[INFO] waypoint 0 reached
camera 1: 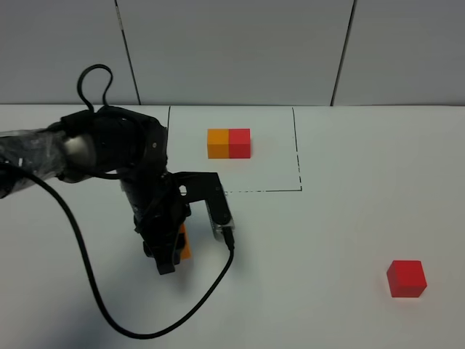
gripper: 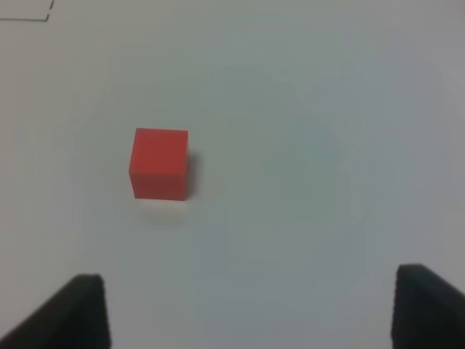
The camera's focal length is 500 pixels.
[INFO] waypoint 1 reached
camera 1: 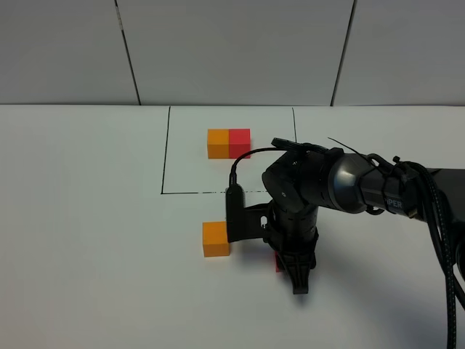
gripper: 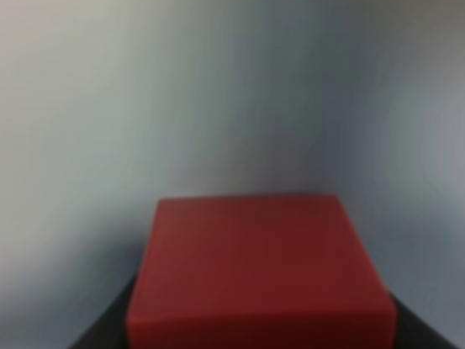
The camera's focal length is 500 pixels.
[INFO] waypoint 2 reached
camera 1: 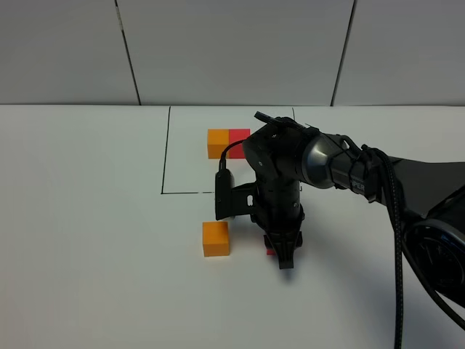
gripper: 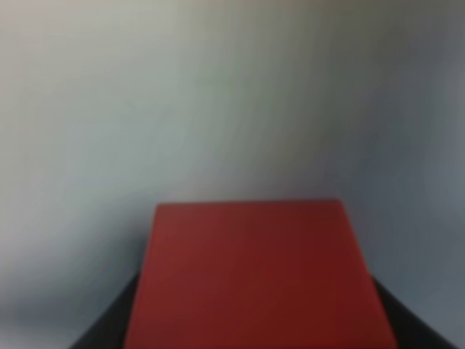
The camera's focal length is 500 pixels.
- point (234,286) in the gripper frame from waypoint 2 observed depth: 10.1 cm.
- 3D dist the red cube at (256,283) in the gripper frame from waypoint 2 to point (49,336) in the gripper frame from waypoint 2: 4.3 cm.
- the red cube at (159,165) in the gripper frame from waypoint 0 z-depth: 37.5 cm.
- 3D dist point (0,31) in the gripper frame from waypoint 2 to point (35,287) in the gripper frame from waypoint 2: 6.3 cm.
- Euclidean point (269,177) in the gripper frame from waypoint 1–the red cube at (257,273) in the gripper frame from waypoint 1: 2.8 cm.
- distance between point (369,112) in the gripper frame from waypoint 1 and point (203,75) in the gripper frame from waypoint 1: 3.9 cm.
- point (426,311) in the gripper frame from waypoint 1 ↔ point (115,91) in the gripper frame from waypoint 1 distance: 10.4 cm.
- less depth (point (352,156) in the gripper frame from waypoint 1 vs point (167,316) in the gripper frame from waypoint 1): Point (167,316) in the gripper frame from waypoint 1.
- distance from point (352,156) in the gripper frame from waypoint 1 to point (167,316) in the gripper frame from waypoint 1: 5.7 cm.
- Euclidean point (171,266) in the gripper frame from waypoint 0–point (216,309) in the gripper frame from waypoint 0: 4.6 cm.
